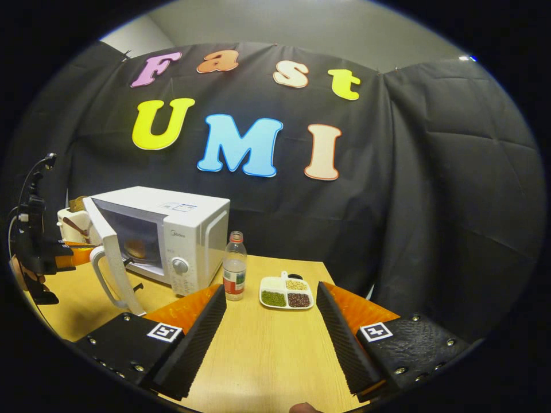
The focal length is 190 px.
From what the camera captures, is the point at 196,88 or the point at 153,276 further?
the point at 196,88

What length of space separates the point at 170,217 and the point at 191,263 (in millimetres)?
124

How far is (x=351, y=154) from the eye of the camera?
0.787m

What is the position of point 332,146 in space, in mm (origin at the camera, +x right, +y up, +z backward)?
(264, 314, -785)

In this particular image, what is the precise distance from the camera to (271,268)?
0.675 m

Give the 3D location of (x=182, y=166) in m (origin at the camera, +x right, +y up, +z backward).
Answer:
(-0.425, 0.210, -0.754)

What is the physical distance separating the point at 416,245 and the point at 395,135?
546 millimetres

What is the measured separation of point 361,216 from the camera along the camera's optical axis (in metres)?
0.802

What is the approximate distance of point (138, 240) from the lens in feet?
1.409

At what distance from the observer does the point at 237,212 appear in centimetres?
80.0

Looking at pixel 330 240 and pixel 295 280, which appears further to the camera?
pixel 330 240

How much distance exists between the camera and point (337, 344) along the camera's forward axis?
0.074 m

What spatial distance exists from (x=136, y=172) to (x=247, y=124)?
0.617 metres

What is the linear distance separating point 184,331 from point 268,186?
2.448ft

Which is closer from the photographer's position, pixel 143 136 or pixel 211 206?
pixel 211 206

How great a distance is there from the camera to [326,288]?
12.8 centimetres

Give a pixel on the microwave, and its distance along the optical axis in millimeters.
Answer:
[184, 229], 342 millimeters

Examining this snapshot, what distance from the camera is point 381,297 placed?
62.6cm
